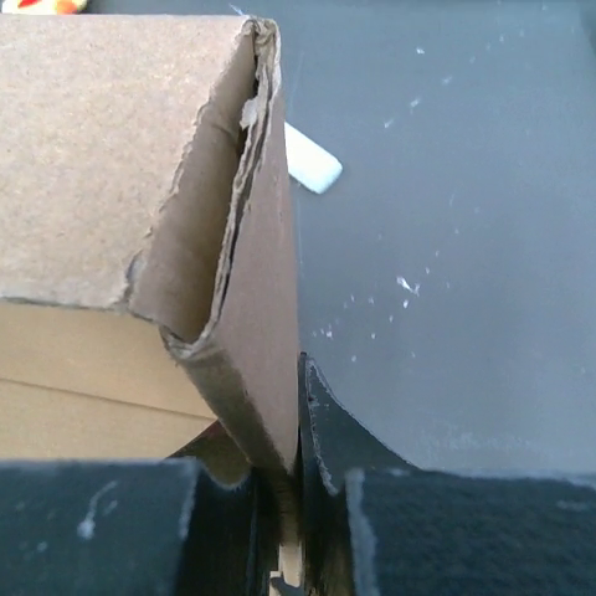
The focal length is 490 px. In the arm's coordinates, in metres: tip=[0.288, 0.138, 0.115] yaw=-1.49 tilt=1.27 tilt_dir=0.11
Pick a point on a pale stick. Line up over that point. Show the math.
Pale stick: at (311, 160)
Going straight down, the gripper lands at: (293, 368)
Offset right in the picture ≈ 0.001 m
Offset up in the picture ≈ 0.142 m
Picture right, in the arm's axes = (cos(yaw), sin(yaw)) = (cos(-1.49), sin(-1.49)) = (0.081, -0.997)
Picture up, in the arm's axes = (-sin(yaw), cos(yaw)) = (0.997, 0.081)
Move = offset right × picture right + offset up × picture up = 0.001 × (0.081, -0.997) + 0.142 × (0.997, 0.081) = (0.142, 0.011) m
Target = tip + move = (0.288, 0.138) + (0.142, 0.011) = (0.430, 0.149) m
Distance to move = √(0.142² + 0.011²) = 0.142 m
Already lined up (within 0.02 m)? 0.142 ≥ 0.02, so no
